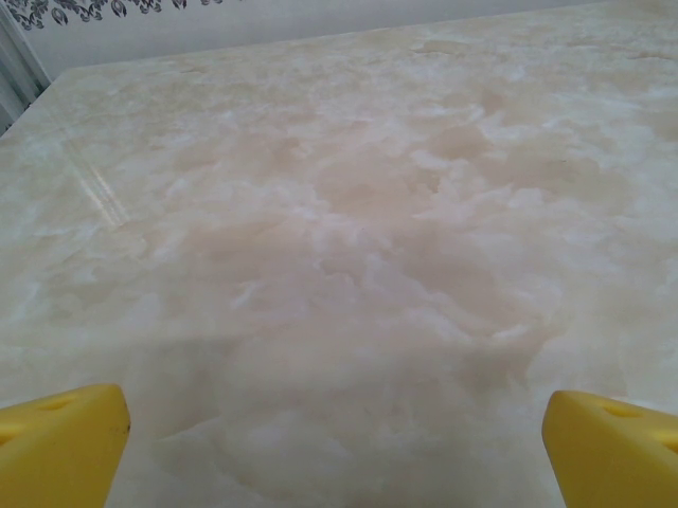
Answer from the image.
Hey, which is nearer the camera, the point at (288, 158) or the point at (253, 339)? the point at (253, 339)
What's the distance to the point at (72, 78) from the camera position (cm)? 40.6 cm
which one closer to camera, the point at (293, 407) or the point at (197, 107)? the point at (293, 407)
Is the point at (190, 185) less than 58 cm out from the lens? yes
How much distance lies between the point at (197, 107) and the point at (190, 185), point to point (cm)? 10.4 cm
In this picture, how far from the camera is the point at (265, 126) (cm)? 30.1 cm
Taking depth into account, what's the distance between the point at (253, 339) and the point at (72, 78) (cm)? 38.0 cm
